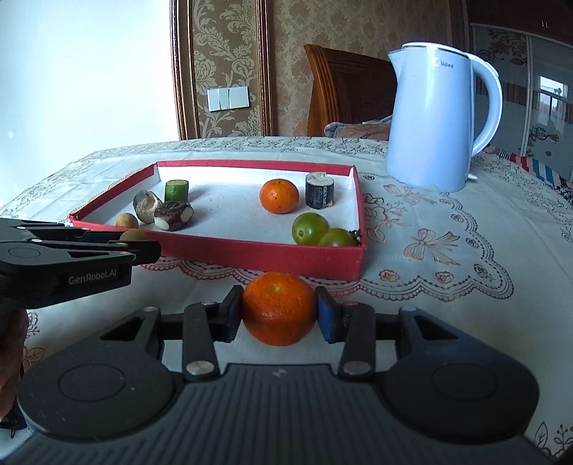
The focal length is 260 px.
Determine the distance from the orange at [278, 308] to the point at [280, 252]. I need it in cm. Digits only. 8.7
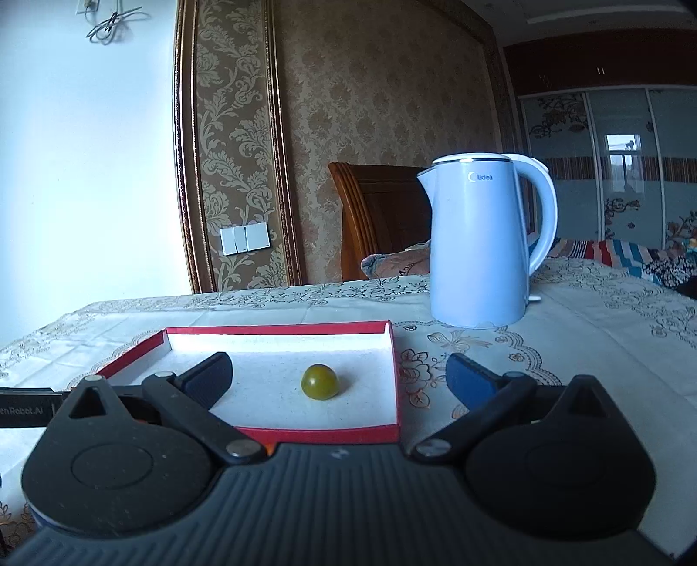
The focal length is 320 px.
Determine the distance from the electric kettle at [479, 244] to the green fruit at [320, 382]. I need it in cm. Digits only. 26.8
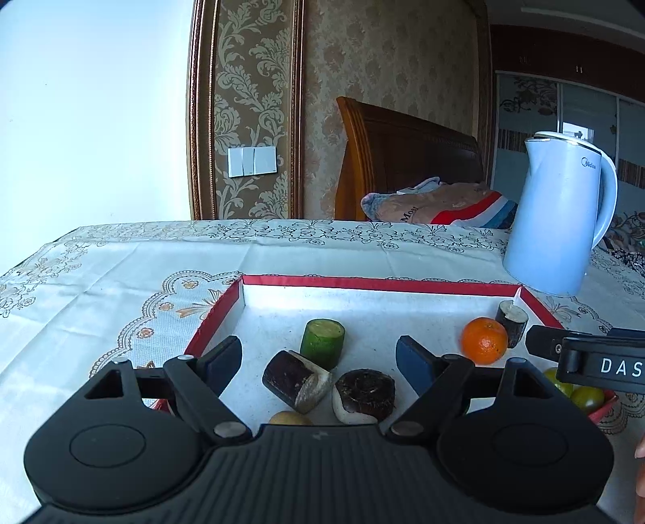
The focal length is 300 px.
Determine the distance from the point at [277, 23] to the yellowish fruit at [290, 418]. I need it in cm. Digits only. 109.2
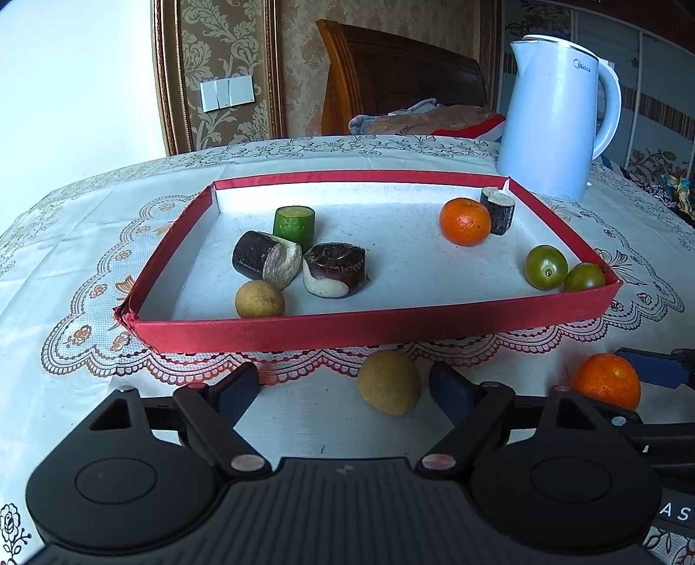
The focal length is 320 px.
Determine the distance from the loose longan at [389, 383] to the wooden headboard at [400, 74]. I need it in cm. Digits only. 153.9
